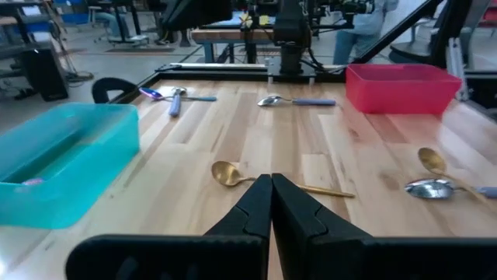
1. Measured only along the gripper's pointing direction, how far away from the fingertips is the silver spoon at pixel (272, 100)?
446 millimeters.
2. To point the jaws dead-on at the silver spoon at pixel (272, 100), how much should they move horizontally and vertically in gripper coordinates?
Right by 36 millimeters and down by 46 millimeters.
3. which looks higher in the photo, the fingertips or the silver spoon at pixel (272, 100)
The silver spoon at pixel (272, 100).
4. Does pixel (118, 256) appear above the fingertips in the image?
No.
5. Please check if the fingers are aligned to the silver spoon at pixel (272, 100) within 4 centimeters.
No.
